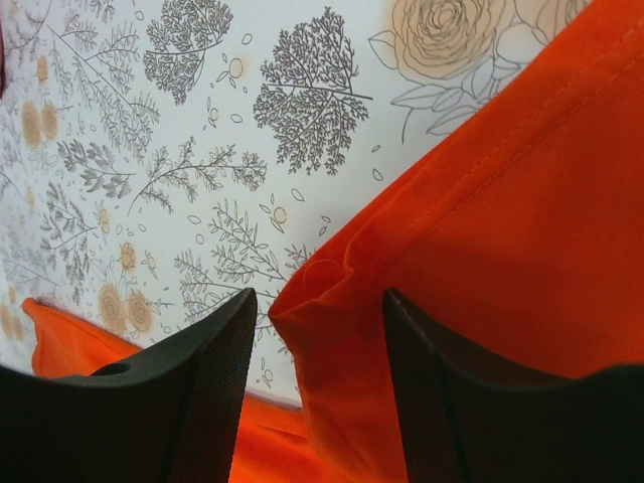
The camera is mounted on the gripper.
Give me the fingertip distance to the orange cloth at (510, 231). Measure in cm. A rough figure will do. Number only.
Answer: 7
